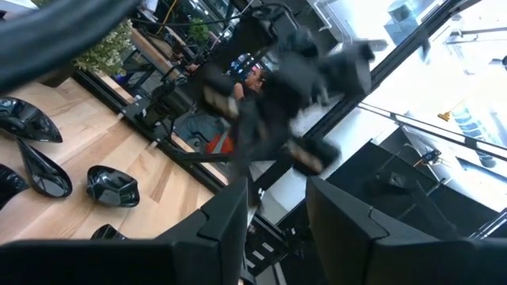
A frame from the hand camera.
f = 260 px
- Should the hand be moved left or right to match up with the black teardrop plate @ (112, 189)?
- Going by the photo, left.
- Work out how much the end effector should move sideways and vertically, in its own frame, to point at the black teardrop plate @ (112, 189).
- To center the black teardrop plate @ (112, 189) on the tool axis, the gripper moves 9.3 in to the left and 5.8 in down.
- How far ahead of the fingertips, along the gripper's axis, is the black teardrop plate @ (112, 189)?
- The black teardrop plate @ (112, 189) is 10.0 in ahead.
